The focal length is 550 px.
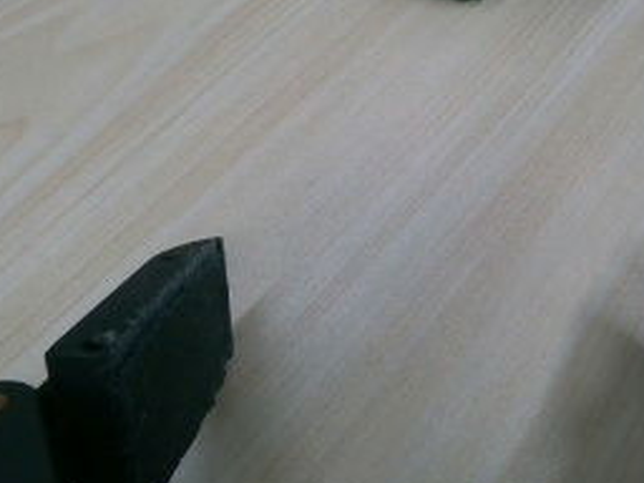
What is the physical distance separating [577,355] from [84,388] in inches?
3.23

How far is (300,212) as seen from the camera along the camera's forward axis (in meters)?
0.120

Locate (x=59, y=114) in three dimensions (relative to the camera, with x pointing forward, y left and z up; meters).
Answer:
(0.140, 0.063, 0.031)

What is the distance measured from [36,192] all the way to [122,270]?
0.099ft

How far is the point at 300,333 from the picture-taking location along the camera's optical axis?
107 mm

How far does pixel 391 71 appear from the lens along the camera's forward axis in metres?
0.136

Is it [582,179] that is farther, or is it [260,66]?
[260,66]

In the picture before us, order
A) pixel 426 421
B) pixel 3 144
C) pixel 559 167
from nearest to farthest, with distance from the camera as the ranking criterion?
pixel 426 421, pixel 559 167, pixel 3 144

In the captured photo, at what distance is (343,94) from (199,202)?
0.043m

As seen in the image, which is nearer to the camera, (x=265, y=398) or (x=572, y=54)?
(x=265, y=398)

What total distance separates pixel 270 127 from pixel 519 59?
6.5 centimetres

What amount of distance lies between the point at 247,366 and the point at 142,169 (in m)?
0.054

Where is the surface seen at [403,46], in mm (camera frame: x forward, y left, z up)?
(139, -21, 50)

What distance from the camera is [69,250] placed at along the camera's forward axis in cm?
12.2

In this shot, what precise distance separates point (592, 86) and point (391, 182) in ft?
0.187

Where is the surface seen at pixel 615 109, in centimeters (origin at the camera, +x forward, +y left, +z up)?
(12.3, -7.0, 3.2)

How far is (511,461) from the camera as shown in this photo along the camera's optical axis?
9.2 centimetres

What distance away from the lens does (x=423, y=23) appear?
142 millimetres

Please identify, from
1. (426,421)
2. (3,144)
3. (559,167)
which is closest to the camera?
(426,421)

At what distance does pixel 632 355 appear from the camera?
0.317 feet

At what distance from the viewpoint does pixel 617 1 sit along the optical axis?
0.139 m

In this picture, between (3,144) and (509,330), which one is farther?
(3,144)

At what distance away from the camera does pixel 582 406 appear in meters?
0.094
